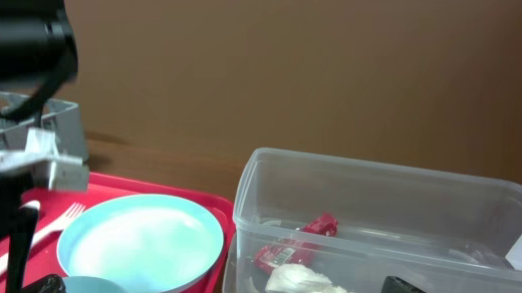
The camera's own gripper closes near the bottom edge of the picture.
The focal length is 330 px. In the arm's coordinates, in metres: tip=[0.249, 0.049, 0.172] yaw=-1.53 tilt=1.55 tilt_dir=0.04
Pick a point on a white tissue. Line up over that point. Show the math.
White tissue: at (298, 286)
Going straight down, the gripper lands: below the image
Offset right in the image ≈ 0.079 m
Offset up in the image ≈ 0.152 m
Image right, in the arm's axes = (cos(yaw), sin(yaw)) = (cos(-1.53), sin(-1.53)) = (0.041, -0.999)
Image up, in the arm's axes = (-sin(yaw), cos(yaw)) = (0.999, 0.041)
Move = offset right × image right + offset up × image up = 0.079 × (0.041, -0.999) + 0.152 × (0.999, 0.041) = (0.155, -0.073) m
Target = tip + move = (0.249, 0.049) + (0.155, -0.073) = (0.404, -0.024) m
Length of the move = √(0.155² + (-0.073)²) = 0.171 m
Lined up before the move (within 0.02 m)? 0.171 ≥ 0.02, so no
